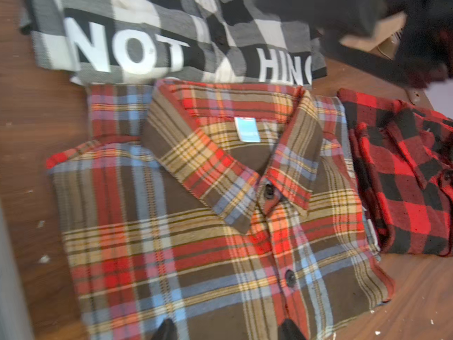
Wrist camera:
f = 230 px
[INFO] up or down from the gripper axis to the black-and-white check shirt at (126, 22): up
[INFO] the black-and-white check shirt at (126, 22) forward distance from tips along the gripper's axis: 6.6 inches
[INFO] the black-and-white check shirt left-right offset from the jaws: 3.2 inches left
